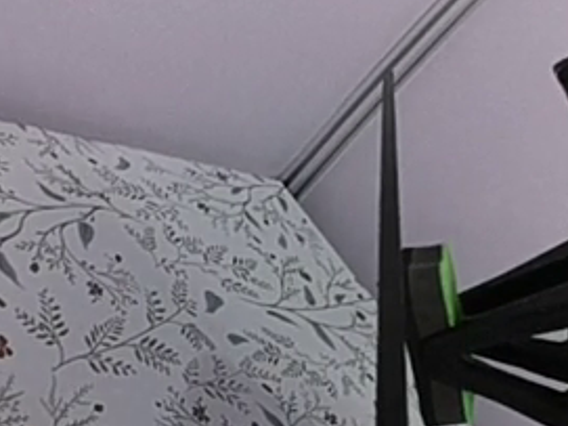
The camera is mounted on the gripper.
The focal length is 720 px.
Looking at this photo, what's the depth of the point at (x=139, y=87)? roughly 66.7 centimetres
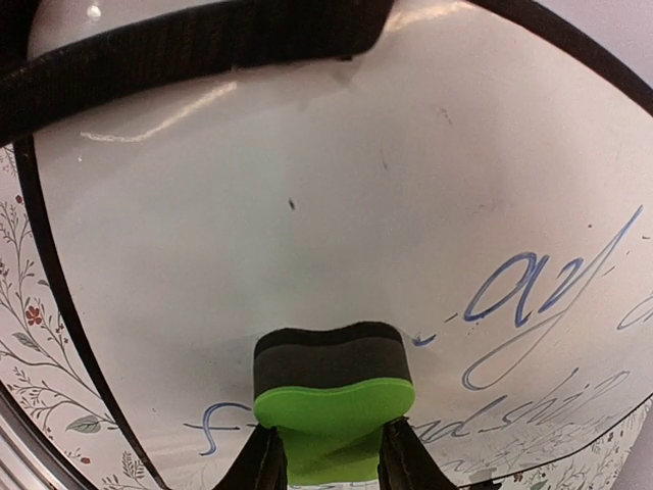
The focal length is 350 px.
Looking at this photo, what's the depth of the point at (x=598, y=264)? roughly 8.1 centimetres
